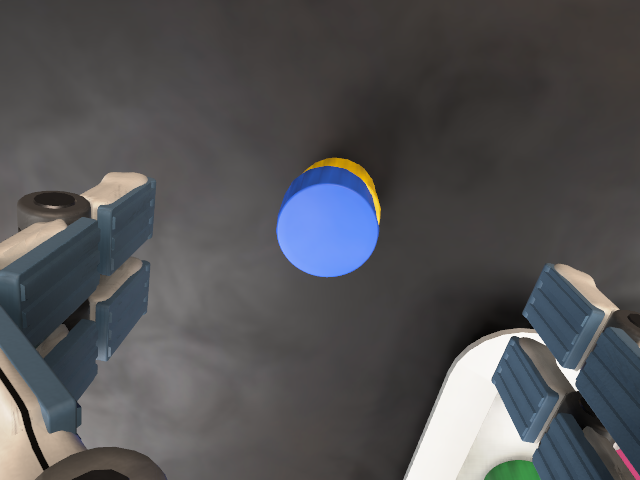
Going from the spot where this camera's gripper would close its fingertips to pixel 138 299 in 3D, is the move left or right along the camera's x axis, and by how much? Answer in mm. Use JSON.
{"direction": "left", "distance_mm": 62}

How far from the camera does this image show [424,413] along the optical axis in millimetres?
309

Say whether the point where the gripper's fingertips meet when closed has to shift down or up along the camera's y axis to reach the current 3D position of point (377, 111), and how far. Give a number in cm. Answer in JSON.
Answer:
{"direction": "up", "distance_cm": 8.0}

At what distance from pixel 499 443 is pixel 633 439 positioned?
0.246 meters

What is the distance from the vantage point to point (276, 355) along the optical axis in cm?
29.3

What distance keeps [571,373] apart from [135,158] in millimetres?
266

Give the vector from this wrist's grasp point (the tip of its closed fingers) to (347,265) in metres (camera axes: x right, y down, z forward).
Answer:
(0.006, -0.004, 0.054)

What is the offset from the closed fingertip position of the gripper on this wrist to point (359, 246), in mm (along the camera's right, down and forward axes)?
(11, -12, 51)

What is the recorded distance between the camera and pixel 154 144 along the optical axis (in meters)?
0.240

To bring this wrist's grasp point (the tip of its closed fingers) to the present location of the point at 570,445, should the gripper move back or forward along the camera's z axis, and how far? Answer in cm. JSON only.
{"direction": "back", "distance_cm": 3.4}

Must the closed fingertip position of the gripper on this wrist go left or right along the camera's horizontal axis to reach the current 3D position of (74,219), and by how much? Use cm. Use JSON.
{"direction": "left", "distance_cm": 6.1}

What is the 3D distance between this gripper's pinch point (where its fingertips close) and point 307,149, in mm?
111

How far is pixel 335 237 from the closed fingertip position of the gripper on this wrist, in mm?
52

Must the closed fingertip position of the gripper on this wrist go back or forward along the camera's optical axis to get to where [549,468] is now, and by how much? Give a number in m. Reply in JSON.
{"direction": "back", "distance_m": 0.027}

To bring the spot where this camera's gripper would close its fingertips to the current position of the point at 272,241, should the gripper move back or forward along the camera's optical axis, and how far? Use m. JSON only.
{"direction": "forward", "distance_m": 0.112}

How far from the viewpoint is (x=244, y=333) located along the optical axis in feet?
0.940

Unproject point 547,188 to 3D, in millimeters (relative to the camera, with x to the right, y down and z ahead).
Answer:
(121, -27, 243)

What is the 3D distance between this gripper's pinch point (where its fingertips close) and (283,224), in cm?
5.6

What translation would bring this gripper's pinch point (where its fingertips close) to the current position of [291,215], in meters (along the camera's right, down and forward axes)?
(-0.018, -0.026, 0.046)

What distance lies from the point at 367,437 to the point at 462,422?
0.076m
